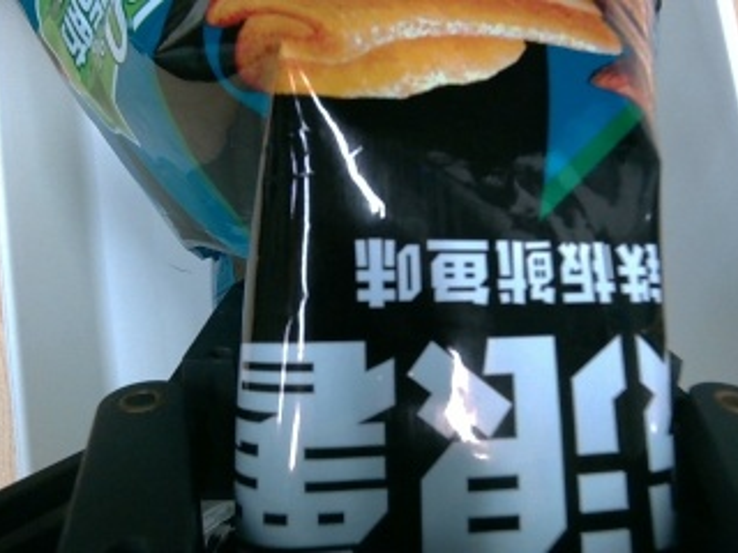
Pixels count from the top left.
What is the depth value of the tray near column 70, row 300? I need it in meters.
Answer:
0.162 m
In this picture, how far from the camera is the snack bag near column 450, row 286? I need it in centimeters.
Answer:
6.1 cm
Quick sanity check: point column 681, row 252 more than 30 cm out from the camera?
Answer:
no
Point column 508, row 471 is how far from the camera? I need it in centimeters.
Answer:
6.0 cm
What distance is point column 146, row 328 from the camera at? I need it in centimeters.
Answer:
17.2 cm
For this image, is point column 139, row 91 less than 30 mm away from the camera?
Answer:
no
